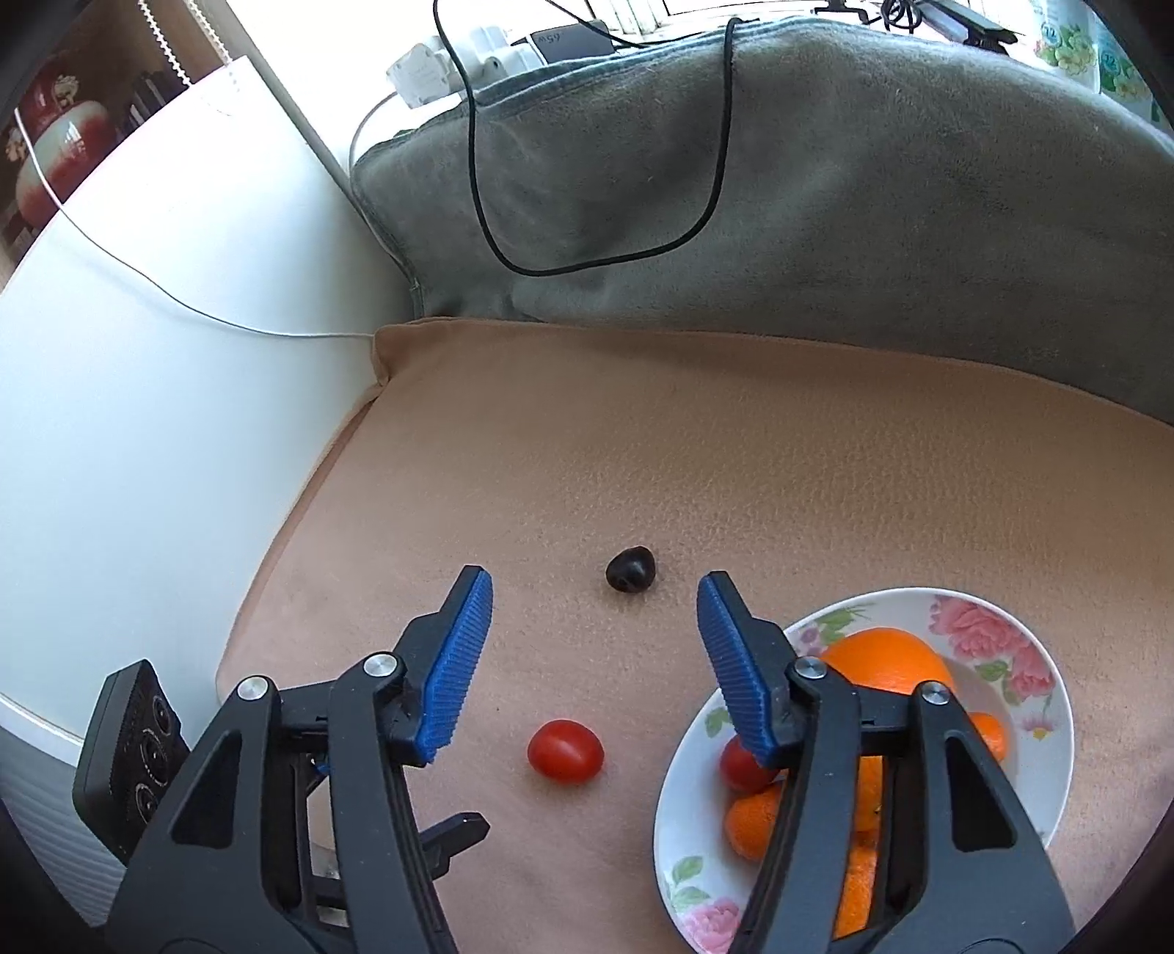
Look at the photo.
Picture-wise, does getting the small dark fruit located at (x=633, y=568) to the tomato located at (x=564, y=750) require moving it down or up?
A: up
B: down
B
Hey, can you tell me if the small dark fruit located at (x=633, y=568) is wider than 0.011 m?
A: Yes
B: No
A
